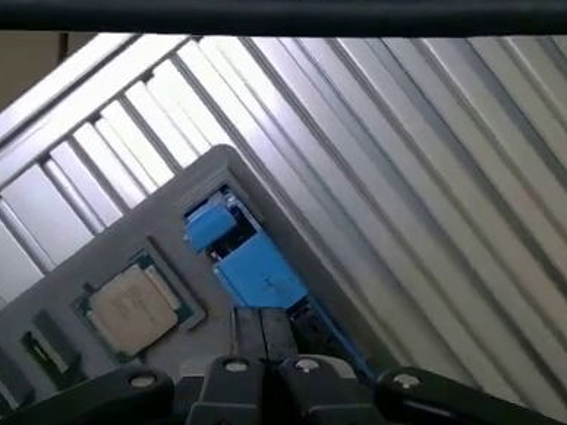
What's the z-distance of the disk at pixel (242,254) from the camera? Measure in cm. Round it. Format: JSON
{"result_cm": 19}
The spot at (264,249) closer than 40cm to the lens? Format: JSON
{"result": true}
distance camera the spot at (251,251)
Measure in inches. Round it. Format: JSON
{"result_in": 7}
